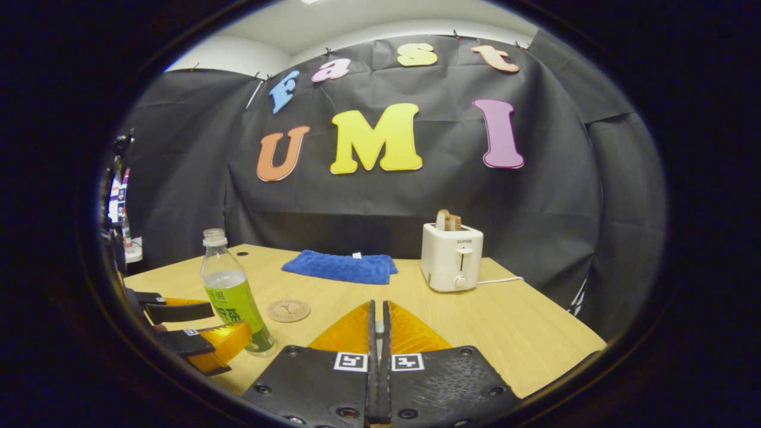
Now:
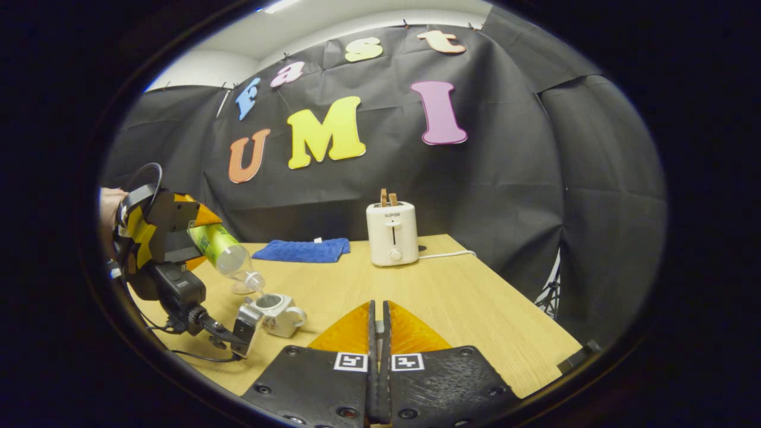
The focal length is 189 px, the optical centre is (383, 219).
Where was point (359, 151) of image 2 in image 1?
[415, 165]
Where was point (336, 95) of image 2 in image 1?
[390, 99]
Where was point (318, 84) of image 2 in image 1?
[368, 84]
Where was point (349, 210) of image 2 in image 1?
[396, 226]
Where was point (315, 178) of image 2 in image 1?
[361, 187]
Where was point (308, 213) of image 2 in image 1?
[349, 225]
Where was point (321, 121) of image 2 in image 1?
[372, 126]
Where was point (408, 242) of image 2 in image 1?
[472, 269]
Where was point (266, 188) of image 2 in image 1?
[301, 191]
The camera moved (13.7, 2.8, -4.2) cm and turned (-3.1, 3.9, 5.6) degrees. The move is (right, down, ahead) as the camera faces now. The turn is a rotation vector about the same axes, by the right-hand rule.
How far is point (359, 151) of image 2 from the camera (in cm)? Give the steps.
In image 1: (415, 165)
Lens distortion: too large to triangulate
Depth ≈ 68.1 cm
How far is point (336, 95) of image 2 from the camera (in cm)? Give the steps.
In image 1: (390, 99)
Lens distortion: too large to triangulate
Depth ≈ 66.1 cm
